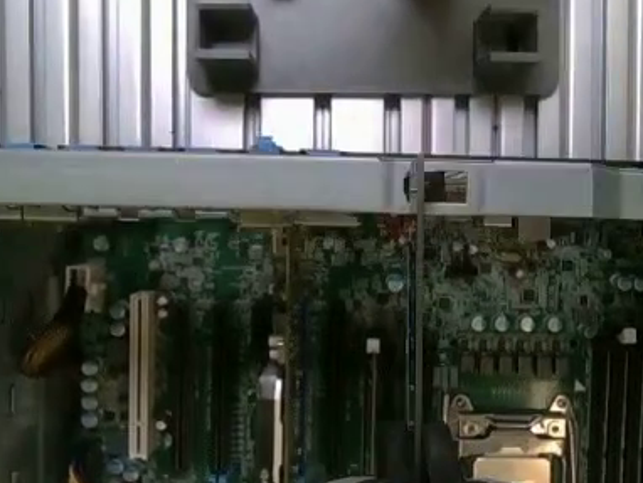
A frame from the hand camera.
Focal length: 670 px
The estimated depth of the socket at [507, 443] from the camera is 0.35 m.
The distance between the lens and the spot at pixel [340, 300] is 0.36 m.
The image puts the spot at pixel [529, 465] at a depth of 0.35 m.
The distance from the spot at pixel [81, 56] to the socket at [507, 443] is 0.32 m.
